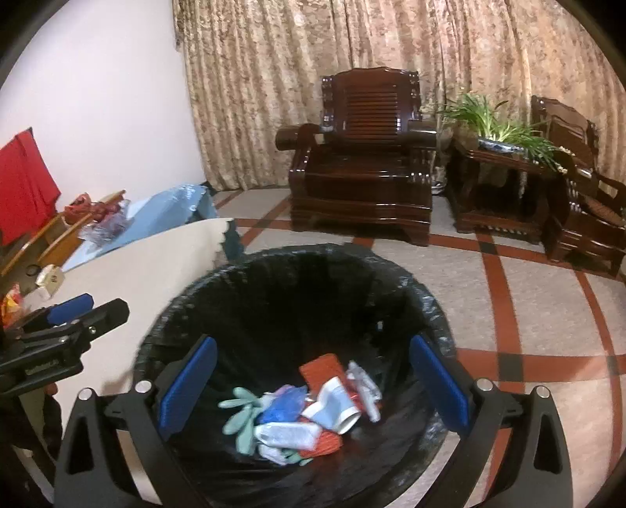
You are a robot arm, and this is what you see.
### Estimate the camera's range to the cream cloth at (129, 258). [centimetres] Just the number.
49.1

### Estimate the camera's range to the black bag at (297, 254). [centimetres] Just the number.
32.7

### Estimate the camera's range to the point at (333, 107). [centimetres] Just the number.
144.0

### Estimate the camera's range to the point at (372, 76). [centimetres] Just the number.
125.2

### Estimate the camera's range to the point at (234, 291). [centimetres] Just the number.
32.9

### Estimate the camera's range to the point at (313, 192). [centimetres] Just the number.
126.4

